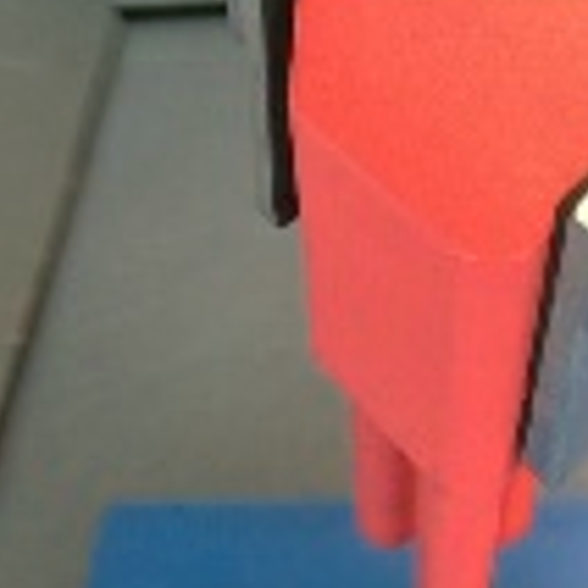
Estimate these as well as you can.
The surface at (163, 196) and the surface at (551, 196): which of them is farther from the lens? the surface at (163, 196)
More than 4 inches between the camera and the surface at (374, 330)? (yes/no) yes
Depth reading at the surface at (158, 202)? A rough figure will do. about 16 inches
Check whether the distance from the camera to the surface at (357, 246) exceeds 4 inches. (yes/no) yes
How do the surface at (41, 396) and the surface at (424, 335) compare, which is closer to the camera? the surface at (424, 335)
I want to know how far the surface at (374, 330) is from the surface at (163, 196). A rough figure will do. about 11 inches
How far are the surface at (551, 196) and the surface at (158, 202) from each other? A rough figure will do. about 12 inches
